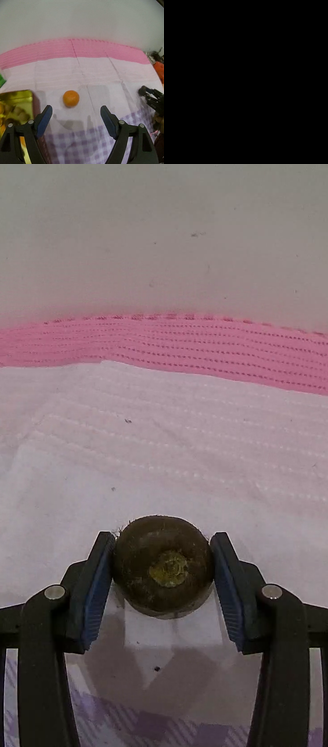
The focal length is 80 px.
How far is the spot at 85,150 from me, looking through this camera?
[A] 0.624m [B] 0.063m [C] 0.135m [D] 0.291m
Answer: [C] 0.135m
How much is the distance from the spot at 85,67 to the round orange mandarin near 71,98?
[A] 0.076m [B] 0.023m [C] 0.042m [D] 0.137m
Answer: [D] 0.137m
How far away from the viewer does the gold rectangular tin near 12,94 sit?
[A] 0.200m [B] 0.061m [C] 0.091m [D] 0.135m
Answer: [D] 0.135m
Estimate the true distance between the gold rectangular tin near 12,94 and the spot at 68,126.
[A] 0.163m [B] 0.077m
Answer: [A] 0.163m
